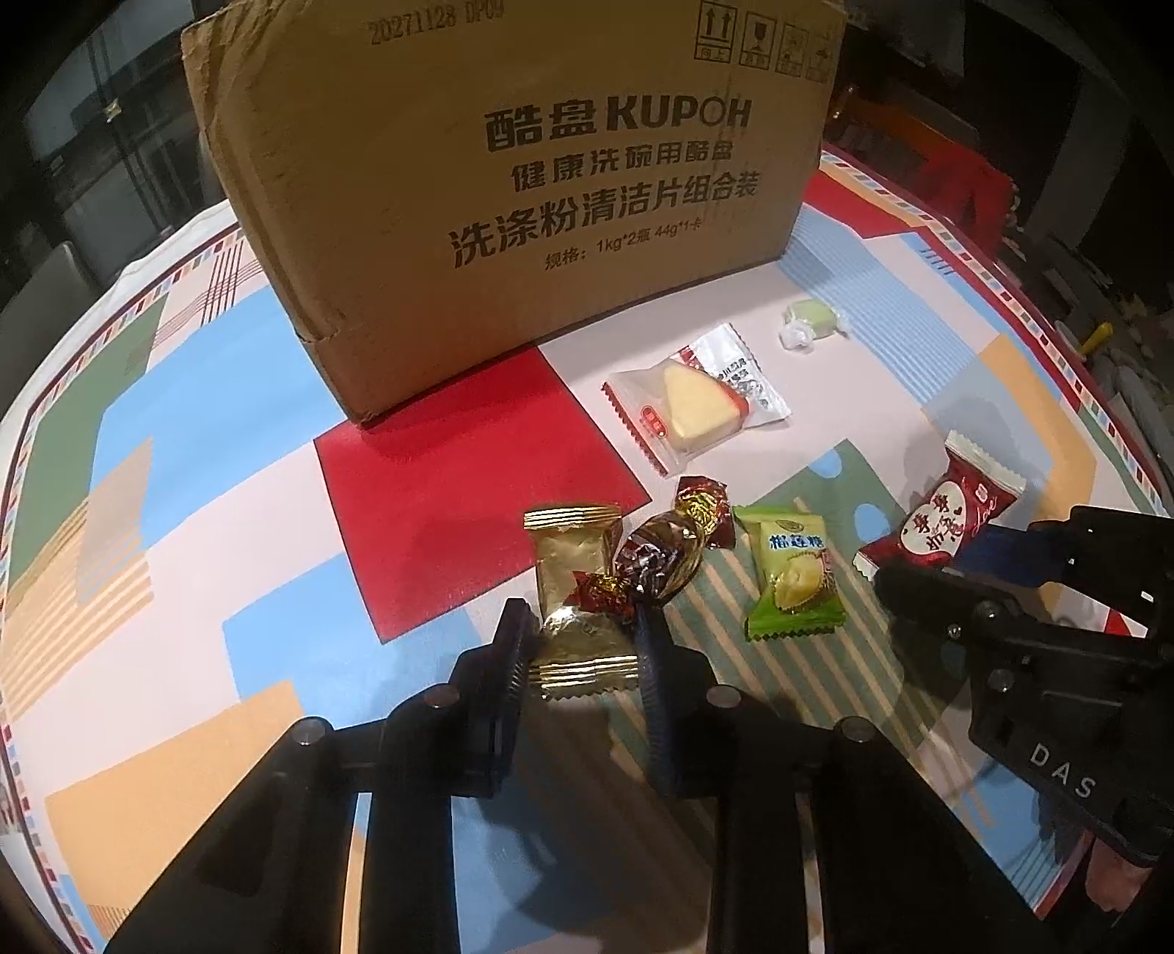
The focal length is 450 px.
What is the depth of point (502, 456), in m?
0.150
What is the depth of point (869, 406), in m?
0.164
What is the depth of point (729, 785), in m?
0.055
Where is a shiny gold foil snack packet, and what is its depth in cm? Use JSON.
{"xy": [585, 650], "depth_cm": 11.3}
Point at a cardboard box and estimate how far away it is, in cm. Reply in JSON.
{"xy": [450, 183], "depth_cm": 9.5}
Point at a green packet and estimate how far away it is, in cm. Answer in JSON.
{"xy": [800, 601], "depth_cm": 11.6}
